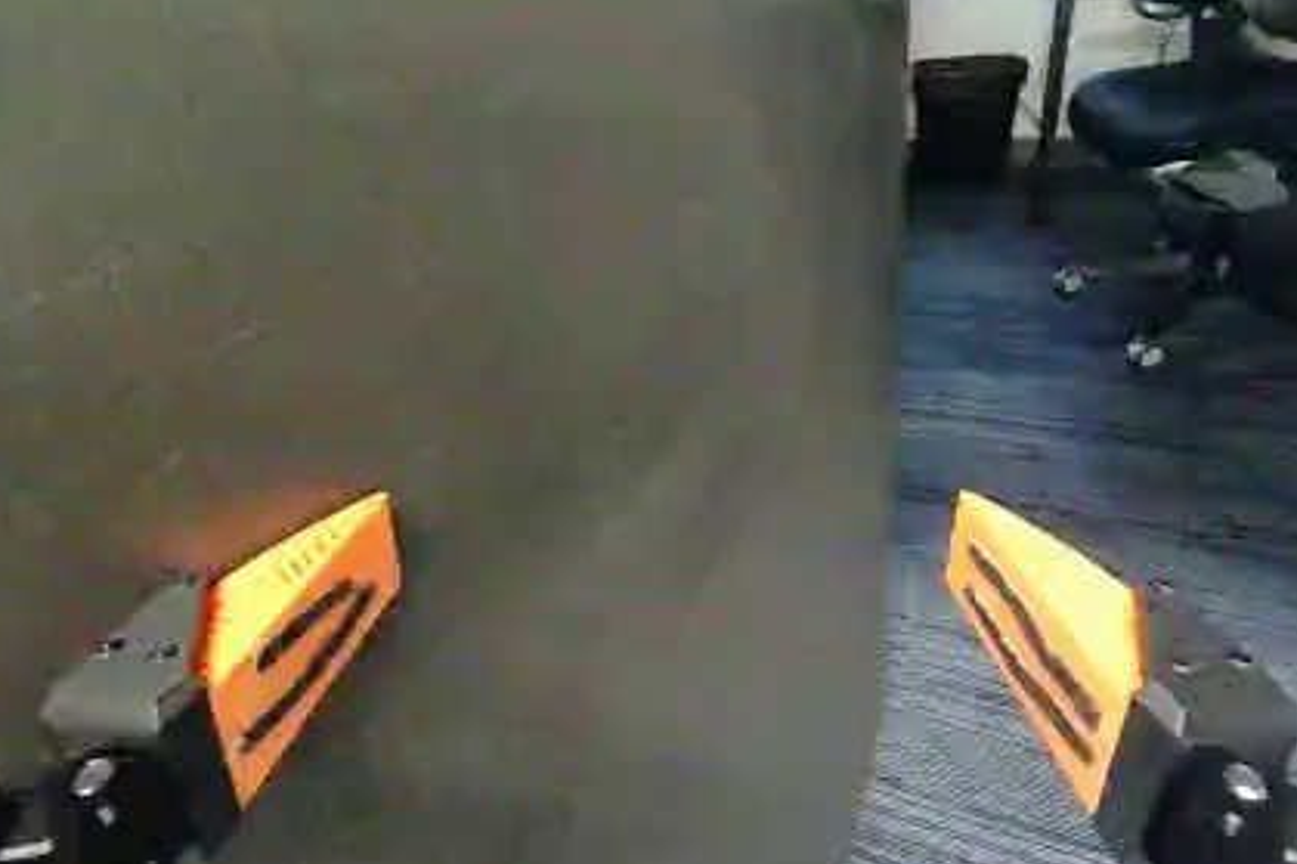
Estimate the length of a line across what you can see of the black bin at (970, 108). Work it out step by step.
True span ≈ 43.3 cm
Edge pixels: (968, 182), (972, 55)
Apparent span = sqrt((972 - 968)^2 + (182 - 55)^2) = 127 px
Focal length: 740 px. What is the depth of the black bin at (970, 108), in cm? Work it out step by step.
Depth = focal length * true span / apparent span = 740 * 43.3 / 127 = 252.3 cm
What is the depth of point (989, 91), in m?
2.511
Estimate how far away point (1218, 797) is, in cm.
10.1
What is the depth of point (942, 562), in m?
1.275
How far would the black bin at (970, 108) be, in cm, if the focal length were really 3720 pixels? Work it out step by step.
Depth = focal length * true span / apparent span = 3720 * 43.3 / 127 = 1268.3 cm
